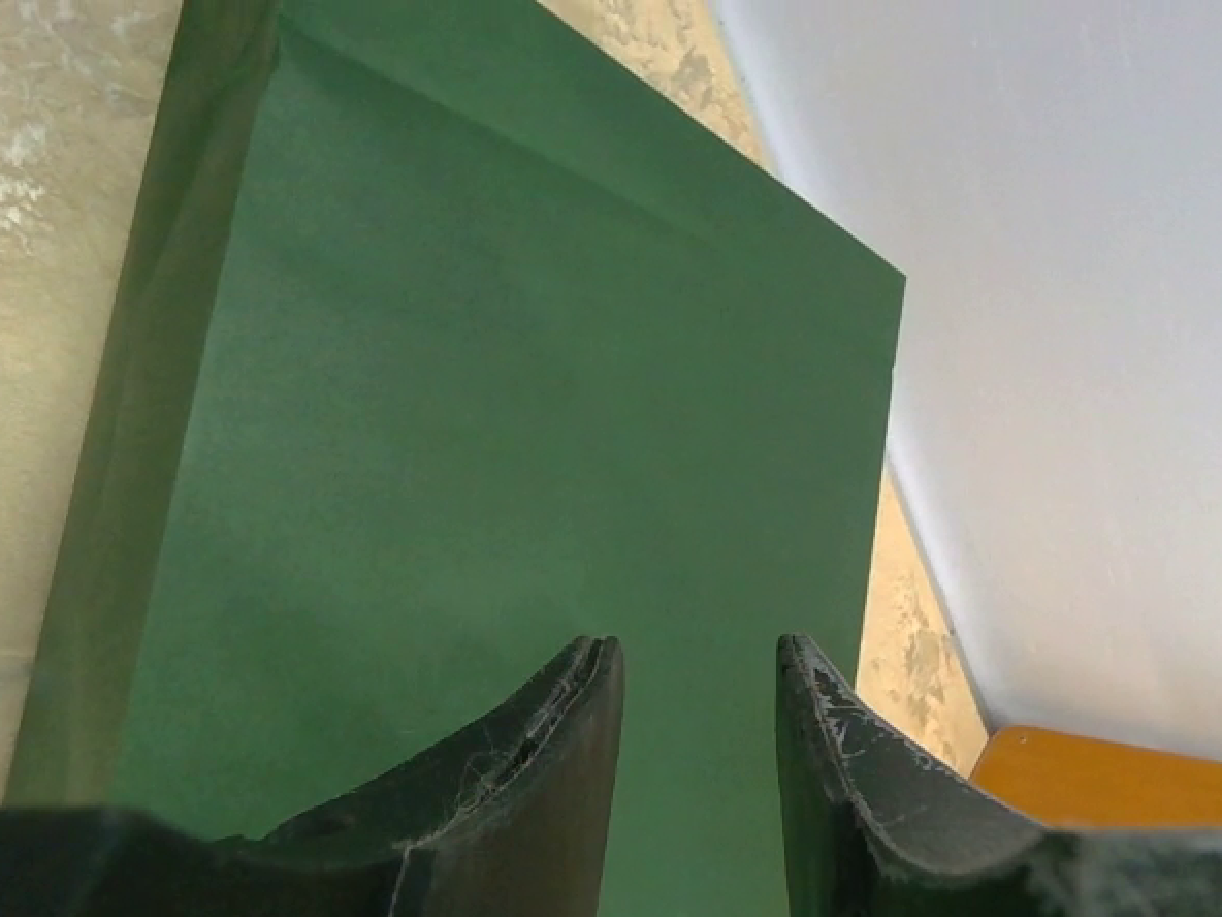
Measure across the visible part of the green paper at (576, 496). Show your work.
Actual size ≈ 23.9 cm
Opposite edges: (98, 389), (867, 562)
Apparent size = √((867 − 98)² + (562 − 389)²) = 788 px
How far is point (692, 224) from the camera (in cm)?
25.9
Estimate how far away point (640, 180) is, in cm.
24.5
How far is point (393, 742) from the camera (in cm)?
19.5
